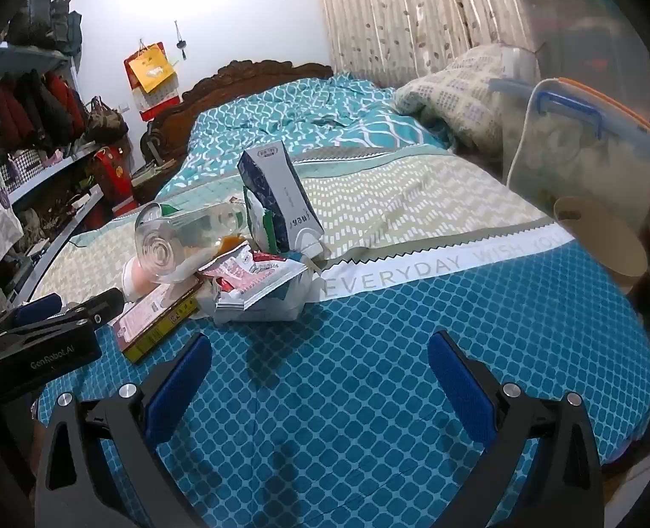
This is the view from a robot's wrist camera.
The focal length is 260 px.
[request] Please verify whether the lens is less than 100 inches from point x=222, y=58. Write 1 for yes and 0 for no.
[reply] 1
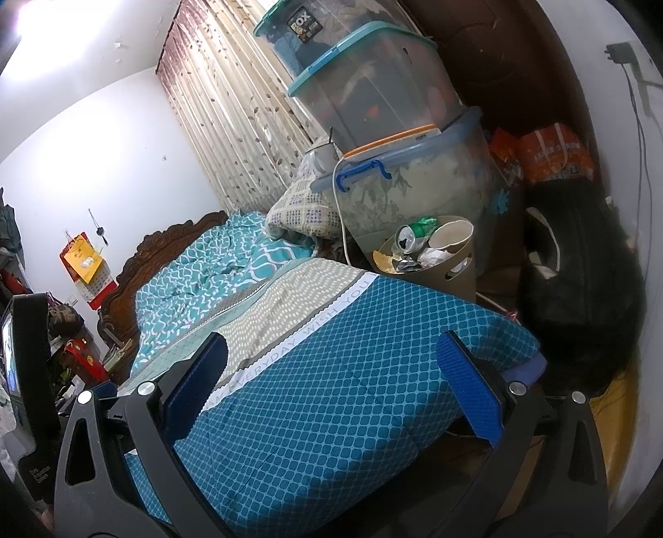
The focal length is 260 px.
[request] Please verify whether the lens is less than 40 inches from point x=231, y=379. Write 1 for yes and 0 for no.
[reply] 1
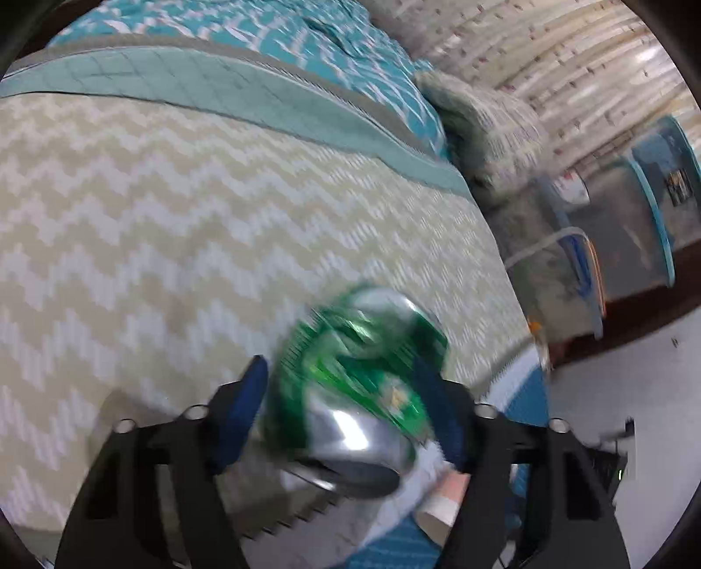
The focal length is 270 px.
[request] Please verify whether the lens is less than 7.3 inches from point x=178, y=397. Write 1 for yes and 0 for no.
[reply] 1
